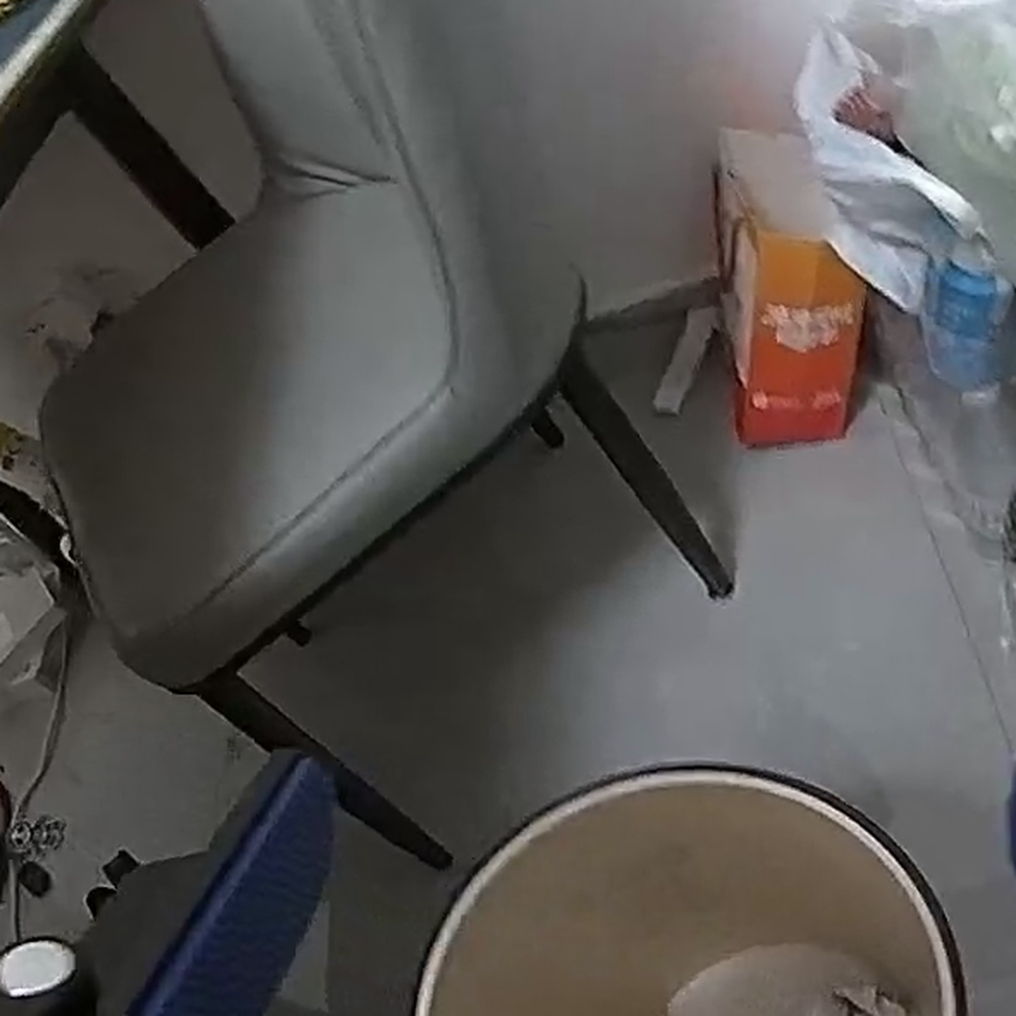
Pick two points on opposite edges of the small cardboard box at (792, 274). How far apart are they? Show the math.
Real span ≈ 31.6 cm
Endpoints: (782, 134), (804, 441)
Apparent span = √((804 − 782)² + (441 − 134)²) = 308 px
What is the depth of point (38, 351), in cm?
112.8
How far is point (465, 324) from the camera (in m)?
0.659
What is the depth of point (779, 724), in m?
0.933
